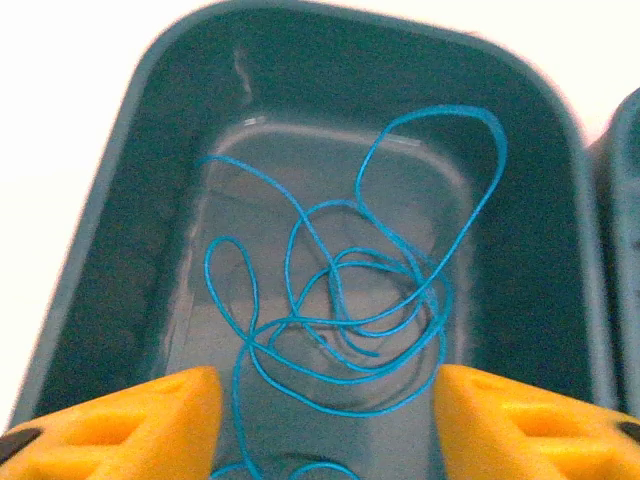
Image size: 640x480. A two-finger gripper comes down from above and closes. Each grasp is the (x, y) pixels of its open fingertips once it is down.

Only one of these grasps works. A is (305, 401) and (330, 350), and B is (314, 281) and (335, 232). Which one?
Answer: A

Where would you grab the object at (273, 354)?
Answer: [[279, 393], [304, 336]]

